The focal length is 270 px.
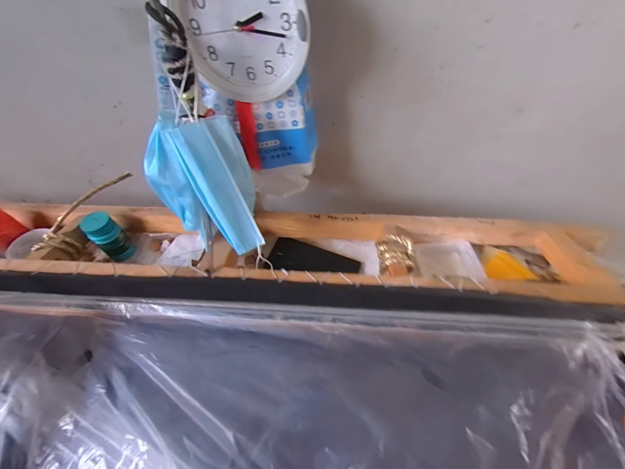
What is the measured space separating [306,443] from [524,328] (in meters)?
0.343

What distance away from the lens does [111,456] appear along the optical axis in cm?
30.0

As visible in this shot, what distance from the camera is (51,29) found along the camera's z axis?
0.775 ft

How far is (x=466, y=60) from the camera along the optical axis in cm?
39.9

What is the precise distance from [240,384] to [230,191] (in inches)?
9.98

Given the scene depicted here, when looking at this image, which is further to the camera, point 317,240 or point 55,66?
point 317,240

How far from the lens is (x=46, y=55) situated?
224mm

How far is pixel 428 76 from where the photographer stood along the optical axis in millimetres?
416

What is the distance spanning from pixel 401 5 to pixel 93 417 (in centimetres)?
64.9

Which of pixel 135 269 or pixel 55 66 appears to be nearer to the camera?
pixel 55 66

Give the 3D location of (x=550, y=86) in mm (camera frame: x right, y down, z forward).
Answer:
(381, -237, 430)

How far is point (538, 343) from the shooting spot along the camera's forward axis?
38.0 centimetres

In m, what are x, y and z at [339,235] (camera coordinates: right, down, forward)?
(0.051, 0.001, 0.508)

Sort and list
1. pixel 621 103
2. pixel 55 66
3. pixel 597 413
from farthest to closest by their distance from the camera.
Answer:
pixel 621 103 > pixel 597 413 > pixel 55 66

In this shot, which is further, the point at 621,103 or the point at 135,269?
the point at 621,103

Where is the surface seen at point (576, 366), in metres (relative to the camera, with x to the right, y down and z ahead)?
(0.359, 0.179, 0.366)

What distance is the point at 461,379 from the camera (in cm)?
33.7

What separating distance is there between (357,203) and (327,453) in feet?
1.487

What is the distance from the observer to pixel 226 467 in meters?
0.288

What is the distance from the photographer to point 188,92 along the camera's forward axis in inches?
12.10

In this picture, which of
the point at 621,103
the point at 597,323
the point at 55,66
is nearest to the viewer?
the point at 55,66

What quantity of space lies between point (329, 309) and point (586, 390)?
0.354 metres

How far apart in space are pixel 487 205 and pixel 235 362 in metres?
0.609
